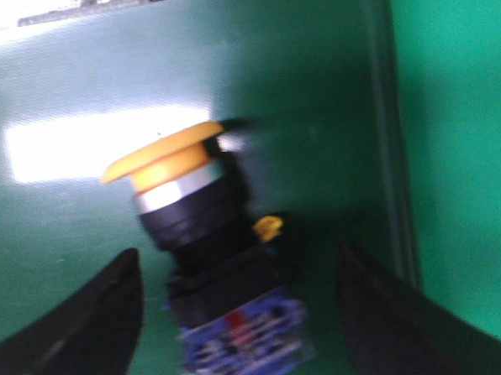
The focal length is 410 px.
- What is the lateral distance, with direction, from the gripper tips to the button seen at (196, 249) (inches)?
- 0.6 inches to the left
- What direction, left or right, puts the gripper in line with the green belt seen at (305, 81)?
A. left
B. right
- B. right
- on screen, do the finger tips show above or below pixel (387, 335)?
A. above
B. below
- A. above
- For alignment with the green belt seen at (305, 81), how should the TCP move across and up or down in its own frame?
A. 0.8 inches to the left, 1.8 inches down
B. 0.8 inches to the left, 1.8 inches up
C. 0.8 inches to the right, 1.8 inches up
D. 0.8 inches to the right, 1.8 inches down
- C. 0.8 inches to the right, 1.8 inches up
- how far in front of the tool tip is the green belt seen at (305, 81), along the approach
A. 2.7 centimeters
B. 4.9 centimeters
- B. 4.9 centimeters
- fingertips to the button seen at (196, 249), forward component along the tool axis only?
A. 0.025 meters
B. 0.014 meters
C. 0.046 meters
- B. 0.014 meters
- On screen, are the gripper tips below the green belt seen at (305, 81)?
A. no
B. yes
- B. yes
